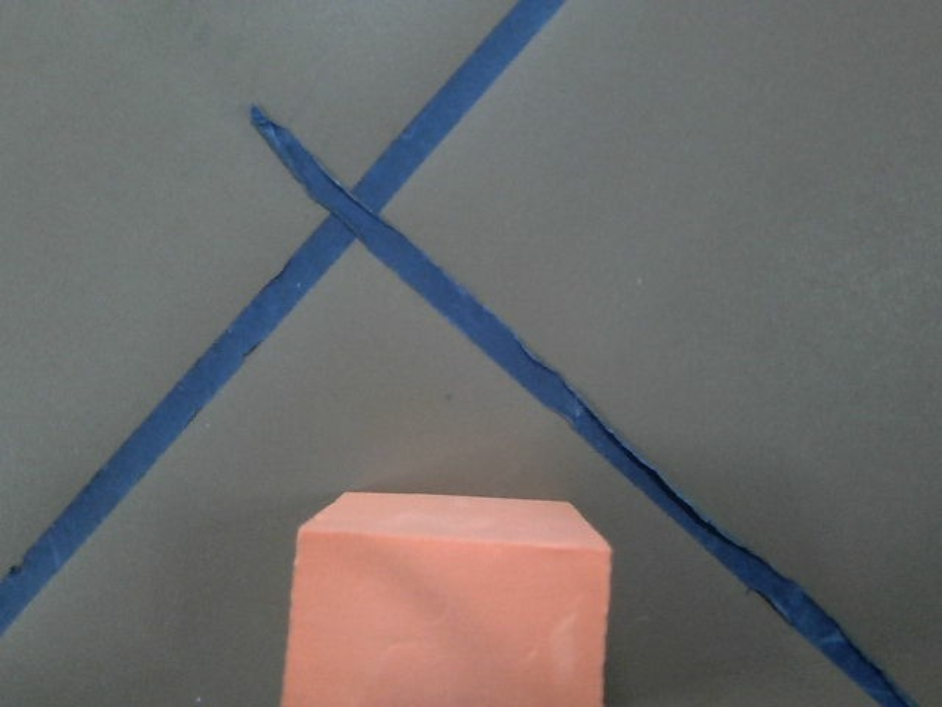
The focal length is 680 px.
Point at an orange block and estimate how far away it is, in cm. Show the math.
Location: (433, 600)
Endpoints: (291, 598), (606, 606)
Apparent size = √((606 - 291)² + (606 - 598)²) = 315 px
Physical size ≈ 5.8 cm
Depth = focal length · physical size / apparent size = 680 · 5.8 / 315 = 12.5 cm
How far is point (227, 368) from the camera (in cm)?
18.8
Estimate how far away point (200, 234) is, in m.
0.19
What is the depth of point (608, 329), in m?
0.19
